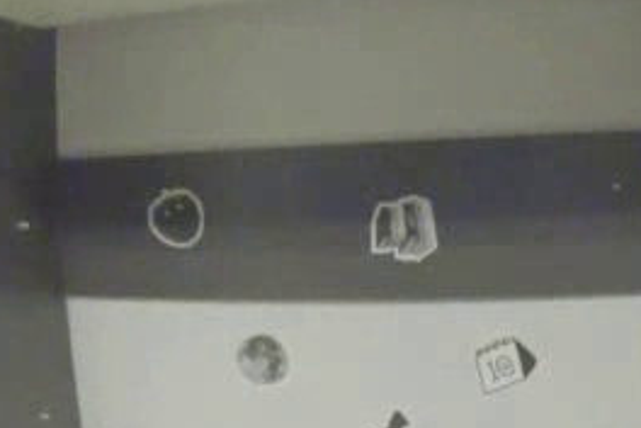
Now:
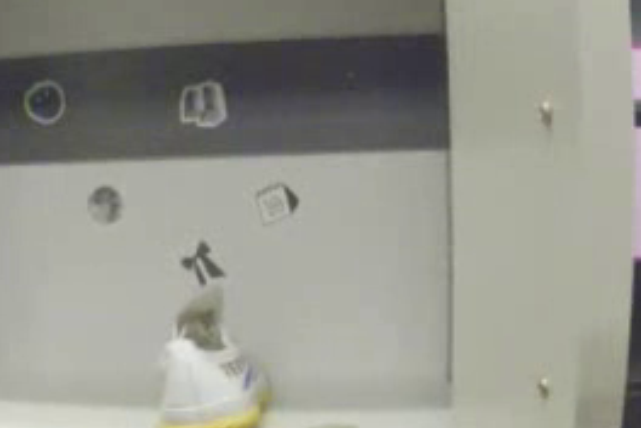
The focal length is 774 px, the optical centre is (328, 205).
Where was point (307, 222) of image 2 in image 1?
[546, 390]
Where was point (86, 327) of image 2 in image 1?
out of view
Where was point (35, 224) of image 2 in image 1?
[166, 382]
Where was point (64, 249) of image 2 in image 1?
[207, 416]
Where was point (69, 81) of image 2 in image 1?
[211, 189]
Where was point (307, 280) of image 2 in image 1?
out of view
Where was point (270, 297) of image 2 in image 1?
out of view
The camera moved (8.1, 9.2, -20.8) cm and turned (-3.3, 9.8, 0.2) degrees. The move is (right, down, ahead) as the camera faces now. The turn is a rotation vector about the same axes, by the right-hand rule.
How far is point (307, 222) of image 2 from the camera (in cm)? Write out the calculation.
Same point in image 1: (546, 390)
Lens distortion: too large to triangulate
Depth ~ 71.1 cm
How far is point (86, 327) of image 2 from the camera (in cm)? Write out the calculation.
Same point in image 1: out of view, so can't triangulate
Depth ~ 73.4 cm
